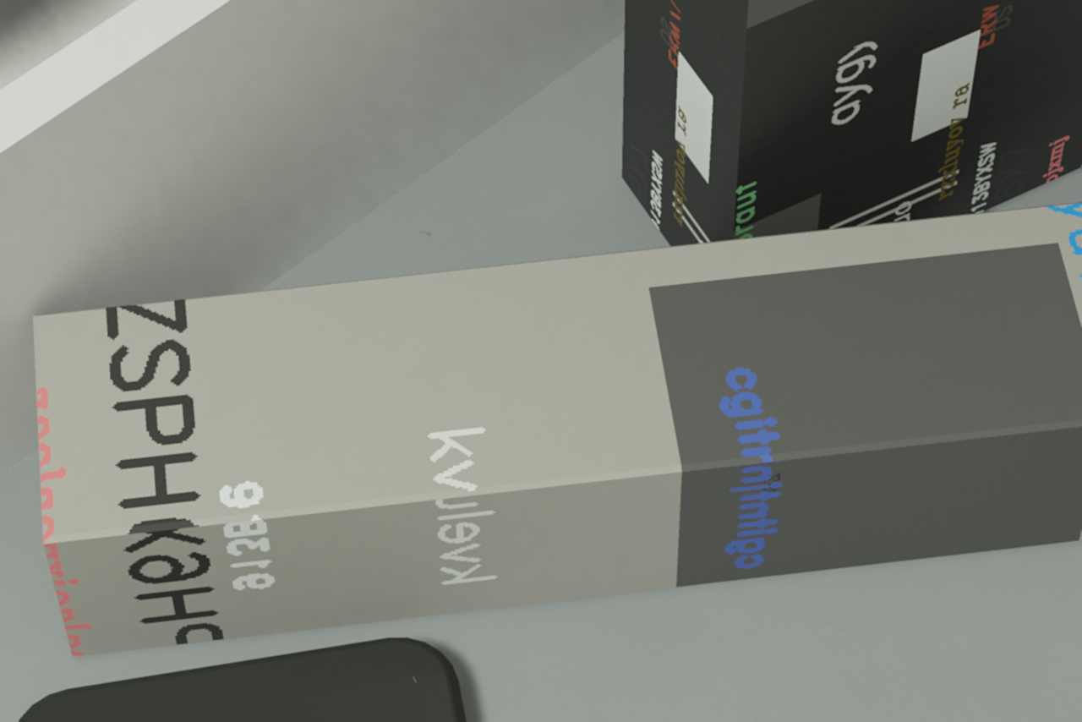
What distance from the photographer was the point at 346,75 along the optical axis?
21.22 inches

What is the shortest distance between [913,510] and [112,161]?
139 mm

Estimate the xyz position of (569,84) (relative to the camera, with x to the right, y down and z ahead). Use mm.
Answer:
(5, -51, 589)

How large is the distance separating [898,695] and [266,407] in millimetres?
111

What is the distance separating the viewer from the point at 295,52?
524 mm

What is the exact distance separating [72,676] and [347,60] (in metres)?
0.111

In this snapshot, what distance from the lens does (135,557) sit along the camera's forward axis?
19.61 inches

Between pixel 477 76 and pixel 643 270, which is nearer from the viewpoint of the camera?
pixel 643 270

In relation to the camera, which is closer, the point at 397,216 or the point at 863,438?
the point at 863,438

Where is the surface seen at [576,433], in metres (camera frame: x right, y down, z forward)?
(0.005, 0.011, 0.501)

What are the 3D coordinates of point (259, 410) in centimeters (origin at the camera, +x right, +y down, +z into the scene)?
(-4.4, 0.8, 50.4)

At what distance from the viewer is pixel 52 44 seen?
592 mm

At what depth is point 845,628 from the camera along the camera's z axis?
522 millimetres

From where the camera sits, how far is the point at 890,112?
531 mm

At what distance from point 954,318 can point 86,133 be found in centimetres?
14.0

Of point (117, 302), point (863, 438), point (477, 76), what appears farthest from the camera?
point (477, 76)

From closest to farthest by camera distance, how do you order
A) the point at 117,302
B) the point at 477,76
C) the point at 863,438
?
the point at 863,438, the point at 117,302, the point at 477,76

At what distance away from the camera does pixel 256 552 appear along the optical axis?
501mm

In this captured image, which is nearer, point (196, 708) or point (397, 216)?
point (196, 708)

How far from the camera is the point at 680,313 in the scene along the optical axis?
515 mm

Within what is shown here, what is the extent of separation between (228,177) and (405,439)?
6.1cm

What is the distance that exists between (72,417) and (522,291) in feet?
0.245

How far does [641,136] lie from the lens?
1.828 feet
